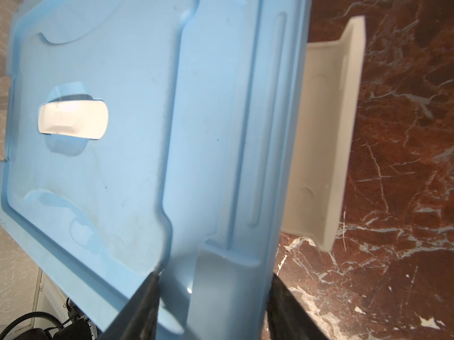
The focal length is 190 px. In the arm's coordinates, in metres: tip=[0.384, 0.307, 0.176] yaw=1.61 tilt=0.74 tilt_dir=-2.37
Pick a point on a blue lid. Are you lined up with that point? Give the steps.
Blue lid: at (165, 195)
Going straight down, the gripper lands at: (208, 280)
Offset right in the image ≈ -0.018 m
Offset up in the image ≈ 0.039 m
Image right, in the arm's axes = (cos(yaw), sin(yaw)) = (cos(1.61), sin(1.61)) = (-0.039, 0.999)
Image up, in the arm's axes = (-sin(yaw), cos(yaw)) = (-0.999, -0.039)
Move = offset right × image right + offset up × image up = -0.018 × (-0.039, 0.999) + 0.039 × (-0.999, -0.039) = (-0.038, -0.020) m
New position = tip + move = (0.384, 0.307) + (-0.038, -0.020) = (0.346, 0.287) m
Distance to move = √((-0.038)² + (-0.020)²) = 0.043 m
Lined up (within 0.02 m)? 0.043 ≥ 0.02, so no
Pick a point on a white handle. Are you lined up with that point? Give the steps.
White handle: at (78, 118)
Going straight down, the gripper lands at: (208, 280)
Offset right in the image ≈ -0.105 m
Offset up in the image ≈ 0.090 m
Image right, in the arm's axes = (cos(yaw), sin(yaw)) = (cos(1.61), sin(1.61)) = (-0.039, 0.999)
Image up, in the arm's axes = (-sin(yaw), cos(yaw)) = (-0.999, -0.039)
Move = offset right × image right + offset up × image up = -0.105 × (-0.039, 0.999) + 0.090 × (-0.999, -0.039) = (-0.086, -0.108) m
New position = tip + move = (0.384, 0.307) + (-0.086, -0.108) = (0.298, 0.199) m
Distance to move = √((-0.086)² + (-0.108)²) = 0.138 m
Lined up (within 0.02 m)? 0.138 ≥ 0.02, so no
